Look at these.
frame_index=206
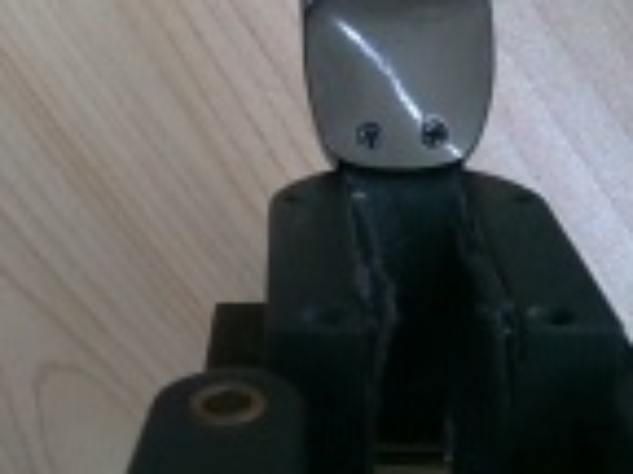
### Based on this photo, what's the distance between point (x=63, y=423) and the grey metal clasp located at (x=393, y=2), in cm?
14.9 cm

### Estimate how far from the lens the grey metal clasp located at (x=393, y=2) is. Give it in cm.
8.9 cm

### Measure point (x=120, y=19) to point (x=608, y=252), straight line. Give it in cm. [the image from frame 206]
11.7 cm

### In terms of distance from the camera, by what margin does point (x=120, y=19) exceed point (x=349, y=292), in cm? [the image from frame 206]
12.7 cm

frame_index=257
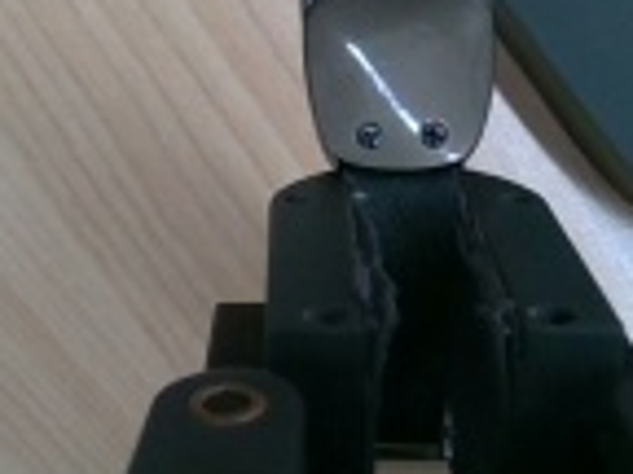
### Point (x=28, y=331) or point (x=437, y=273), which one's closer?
Point (x=437, y=273)

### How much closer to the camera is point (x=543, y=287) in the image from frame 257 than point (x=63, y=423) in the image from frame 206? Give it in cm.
12.7 cm

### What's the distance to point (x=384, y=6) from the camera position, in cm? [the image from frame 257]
9.6 cm

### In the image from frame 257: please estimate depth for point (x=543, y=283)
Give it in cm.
8.4 cm

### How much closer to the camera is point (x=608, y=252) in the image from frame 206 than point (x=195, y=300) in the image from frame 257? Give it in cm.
3.2 cm

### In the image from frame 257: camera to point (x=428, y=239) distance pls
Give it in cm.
10.1 cm

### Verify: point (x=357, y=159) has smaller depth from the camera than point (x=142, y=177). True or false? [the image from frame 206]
True

